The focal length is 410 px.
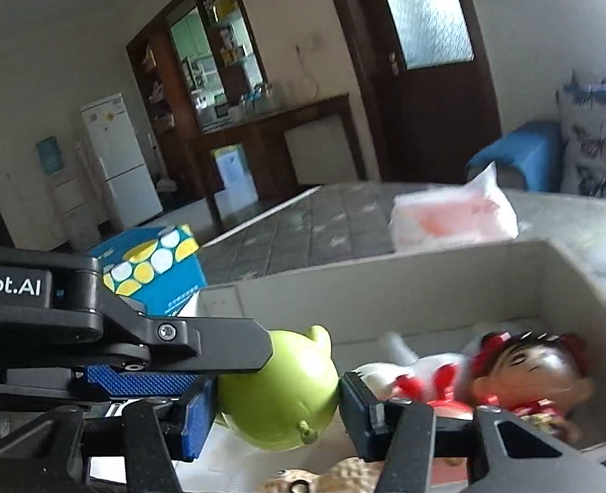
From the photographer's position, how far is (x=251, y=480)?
0.185 metres

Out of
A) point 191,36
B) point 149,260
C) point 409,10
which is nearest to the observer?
point 149,260

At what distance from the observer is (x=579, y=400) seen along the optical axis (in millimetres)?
160

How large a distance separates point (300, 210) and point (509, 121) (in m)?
1.577

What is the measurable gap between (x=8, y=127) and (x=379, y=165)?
12.622ft

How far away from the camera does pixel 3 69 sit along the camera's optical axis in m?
3.299

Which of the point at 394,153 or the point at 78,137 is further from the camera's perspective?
the point at 78,137

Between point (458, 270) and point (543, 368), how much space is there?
0.375ft

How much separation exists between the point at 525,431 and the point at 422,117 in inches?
98.85

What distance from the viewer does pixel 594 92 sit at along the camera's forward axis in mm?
1158

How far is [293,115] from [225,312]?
6.864ft

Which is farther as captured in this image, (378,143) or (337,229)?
(378,143)

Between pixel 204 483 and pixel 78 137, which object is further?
pixel 78 137

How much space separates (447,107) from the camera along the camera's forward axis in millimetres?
2198

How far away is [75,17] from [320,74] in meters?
3.368

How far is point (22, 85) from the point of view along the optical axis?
3.490 metres

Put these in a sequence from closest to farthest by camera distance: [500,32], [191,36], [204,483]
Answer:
[204,483], [500,32], [191,36]

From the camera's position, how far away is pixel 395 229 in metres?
0.387

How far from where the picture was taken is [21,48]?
338.5cm

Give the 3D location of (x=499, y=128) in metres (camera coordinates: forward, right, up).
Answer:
(1.832, 0.987, 0.606)

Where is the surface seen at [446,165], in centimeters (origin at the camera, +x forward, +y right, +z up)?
(236.4, 87.8, 50.0)

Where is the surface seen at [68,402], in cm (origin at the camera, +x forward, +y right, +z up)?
(13.4, -9.3, -6.1)

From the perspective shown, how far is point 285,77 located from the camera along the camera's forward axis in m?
2.756
